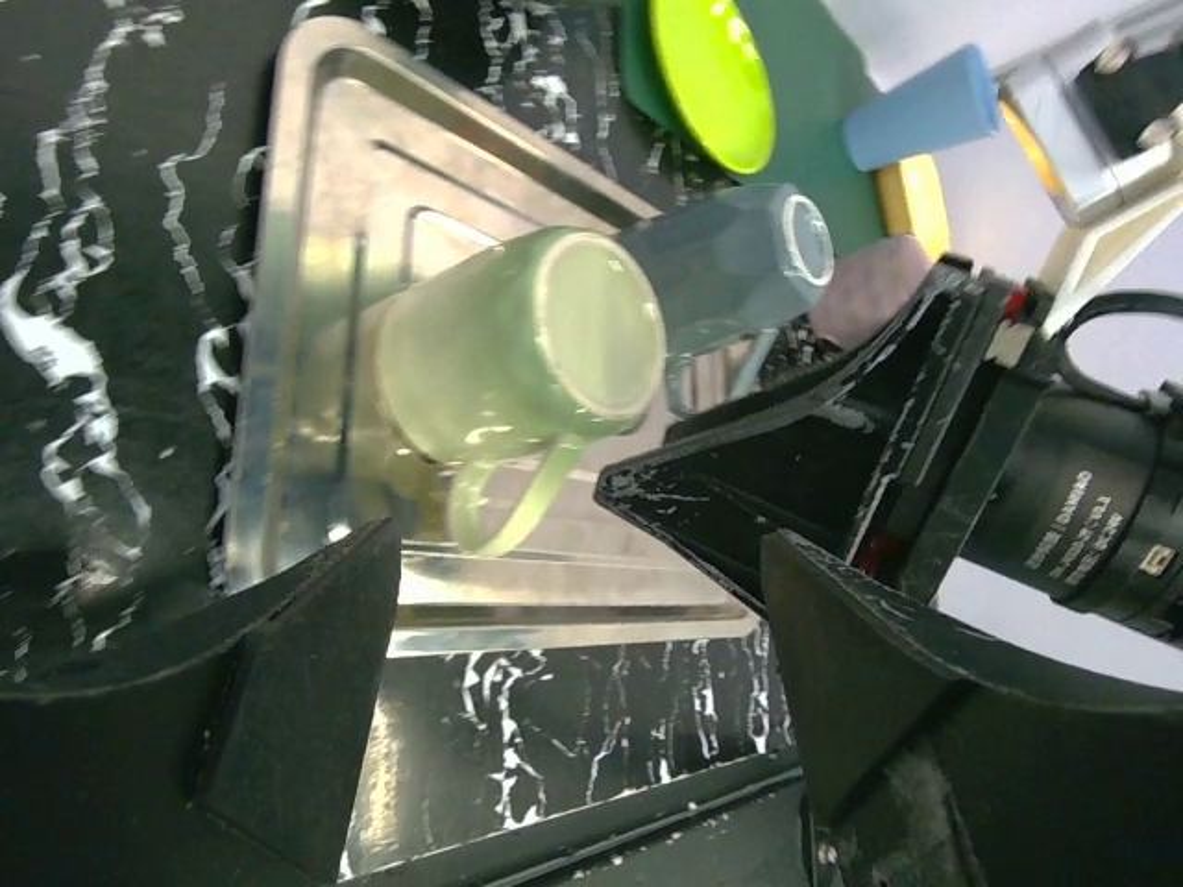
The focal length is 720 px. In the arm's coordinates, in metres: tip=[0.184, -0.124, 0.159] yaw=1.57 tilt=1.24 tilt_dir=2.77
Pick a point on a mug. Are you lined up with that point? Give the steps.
Mug: at (524, 352)
Where the gripper would land if it went straight down: (266, 566)
Error right in the image: about 0.044 m
Error up in the image: about 0.072 m
Image right, in the arm's axes = (cos(yaw), sin(yaw)) = (cos(1.57), sin(1.57)) = (0.001, 1.000)
Image up, in the arm's axes = (-sin(yaw), cos(yaw)) = (-1.000, 0.001)
Move = error right * image right + error up * image up = 0.044 * (0.001, 1.000) + 0.072 * (-1.000, 0.001) = (-0.072, 0.044) m
New position = tip + move = (0.184, -0.124) + (-0.072, 0.044) = (0.112, -0.080) m
Length of the move = sqrt((-0.072)^2 + 0.044^2) = 0.084 m
Lined up (within 0.02 m)? 0.084 >= 0.02, so no
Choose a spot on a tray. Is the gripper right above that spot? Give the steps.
Tray: at (400, 174)
Where the gripper would land if it went straight down: (266, 566)
Error right in the image: about 0.039 m
Error up in the image: about 0.174 m
Image right, in the arm's axes = (cos(yaw), sin(yaw)) = (cos(1.57), sin(1.57)) = (0.001, 1.000)
Image up, in the arm's axes = (-sin(yaw), cos(yaw)) = (-1.000, 0.001)
Move = error right * image right + error up * image up = 0.039 * (0.001, 1.000) + 0.174 * (-1.000, 0.001) = (-0.174, 0.039) m
New position = tip + move = (0.184, -0.124) + (-0.174, 0.039) = (0.010, -0.085) m
Length of the move = sqrt((-0.174)^2 + 0.039^2) = 0.178 m
Lined up (within 0.02 m)? 0.178 >= 0.02, so no
